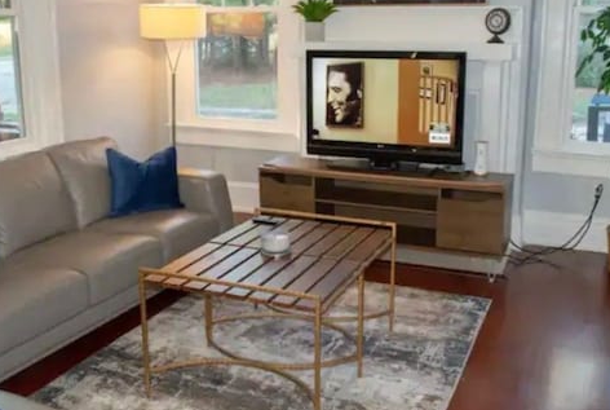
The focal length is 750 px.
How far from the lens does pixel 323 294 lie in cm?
276

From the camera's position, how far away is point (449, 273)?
453 cm

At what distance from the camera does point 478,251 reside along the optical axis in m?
4.36

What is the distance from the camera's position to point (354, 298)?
404cm

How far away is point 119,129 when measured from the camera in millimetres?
5601

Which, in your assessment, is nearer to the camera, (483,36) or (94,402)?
(94,402)

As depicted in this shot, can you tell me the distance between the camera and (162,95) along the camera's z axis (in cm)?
595

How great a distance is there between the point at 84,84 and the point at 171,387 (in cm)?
279

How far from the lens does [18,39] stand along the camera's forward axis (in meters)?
4.66

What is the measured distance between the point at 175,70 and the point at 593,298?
345 centimetres

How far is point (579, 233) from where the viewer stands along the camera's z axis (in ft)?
16.1

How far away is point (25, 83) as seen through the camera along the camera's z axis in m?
4.73

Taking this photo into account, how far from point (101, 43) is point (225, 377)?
9.92 feet

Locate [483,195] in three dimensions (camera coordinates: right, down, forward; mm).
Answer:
(1020, -53, 4314)

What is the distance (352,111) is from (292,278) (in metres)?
2.04

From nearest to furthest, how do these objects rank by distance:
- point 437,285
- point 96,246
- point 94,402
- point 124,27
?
point 94,402 → point 96,246 → point 437,285 → point 124,27

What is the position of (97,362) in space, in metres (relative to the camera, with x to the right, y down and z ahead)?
(-0.91, 0.69, 3.29)

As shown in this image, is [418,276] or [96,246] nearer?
[96,246]

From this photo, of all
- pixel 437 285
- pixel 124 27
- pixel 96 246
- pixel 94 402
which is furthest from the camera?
pixel 124 27

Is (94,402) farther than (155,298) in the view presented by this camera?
No

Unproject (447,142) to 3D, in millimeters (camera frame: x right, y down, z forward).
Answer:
(851, -371, 4493)

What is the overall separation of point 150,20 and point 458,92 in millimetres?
2113

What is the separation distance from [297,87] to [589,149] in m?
2.03
